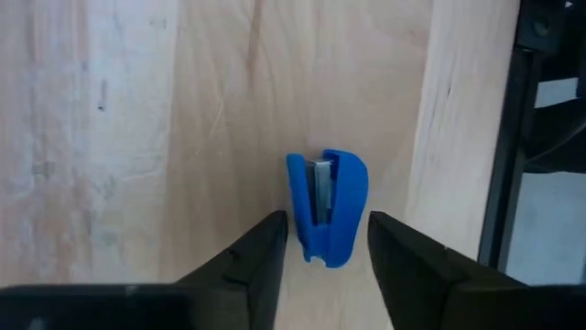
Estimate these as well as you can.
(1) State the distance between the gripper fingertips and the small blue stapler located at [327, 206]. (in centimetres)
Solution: The fingertips are 3 cm from the small blue stapler located at [327, 206].
